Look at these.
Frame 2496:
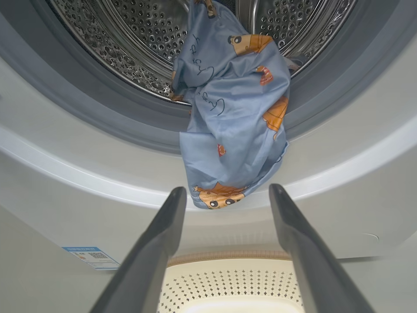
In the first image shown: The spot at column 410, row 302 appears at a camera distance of 0.36m.
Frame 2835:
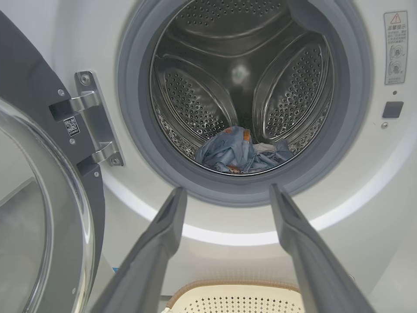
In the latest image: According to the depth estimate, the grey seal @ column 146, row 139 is 0.32m from the camera.
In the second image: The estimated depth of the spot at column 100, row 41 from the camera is 0.26m.
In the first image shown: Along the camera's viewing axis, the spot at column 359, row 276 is 0.39m out.
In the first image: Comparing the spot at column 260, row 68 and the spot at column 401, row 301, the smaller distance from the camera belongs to the spot at column 260, row 68.
